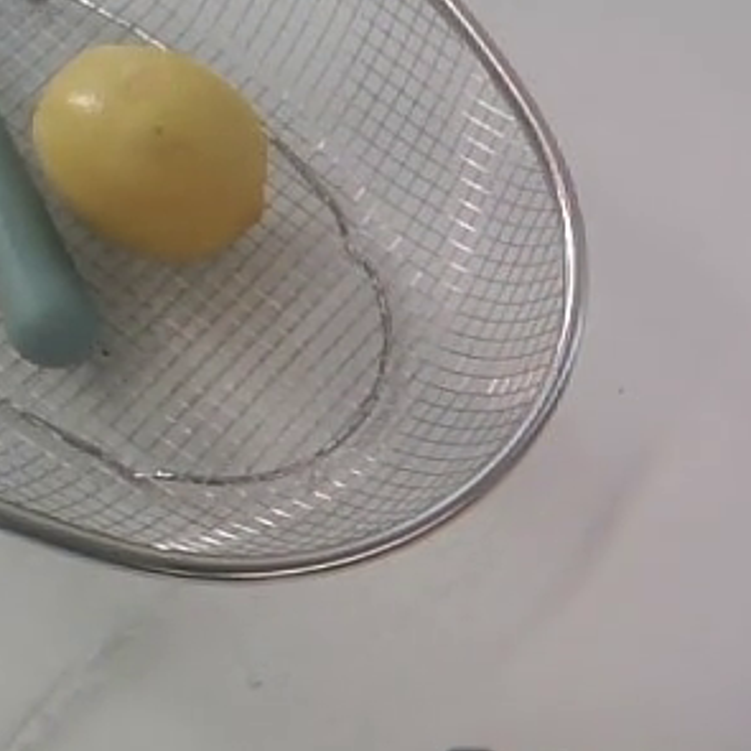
How wide do my fingers need to spread to hold the lemon?
Answer: My estimate is 63 mm.
How far away does the lemon sit from the point where this was shot?
Answer: I'd say 345 mm.
How much distance lies between the handle at (x=44, y=301) and the lemon at (x=151, y=148), point to point?
Answer: Estimated: 52 mm.
Camera-to-handle at (x=44, y=301) range?
Answer: Looks like 352 mm.
